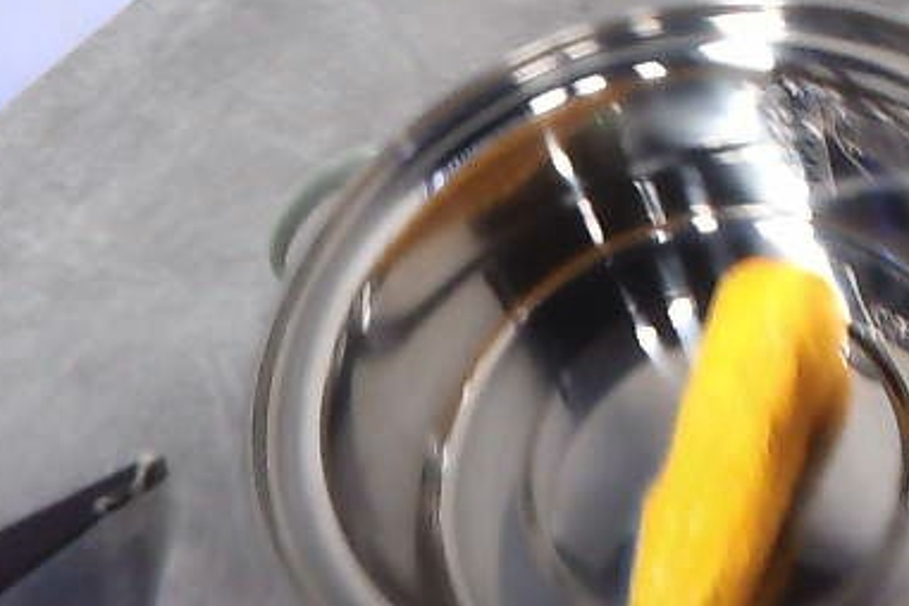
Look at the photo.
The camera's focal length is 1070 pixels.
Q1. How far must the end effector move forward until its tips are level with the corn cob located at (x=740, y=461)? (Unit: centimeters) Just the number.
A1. 15.2

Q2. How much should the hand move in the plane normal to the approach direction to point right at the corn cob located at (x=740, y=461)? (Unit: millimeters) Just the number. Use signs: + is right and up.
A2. +53, -88

